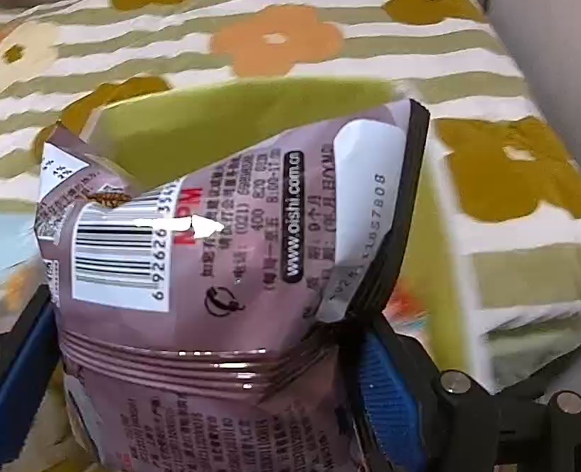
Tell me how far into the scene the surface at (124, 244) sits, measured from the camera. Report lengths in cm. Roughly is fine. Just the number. 9
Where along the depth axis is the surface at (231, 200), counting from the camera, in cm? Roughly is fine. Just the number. 9
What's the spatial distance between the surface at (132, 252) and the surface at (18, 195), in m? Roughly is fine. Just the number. 0.77
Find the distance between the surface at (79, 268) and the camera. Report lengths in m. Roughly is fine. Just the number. 0.09
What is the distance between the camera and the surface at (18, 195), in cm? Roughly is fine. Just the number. 69
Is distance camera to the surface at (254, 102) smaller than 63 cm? Yes.
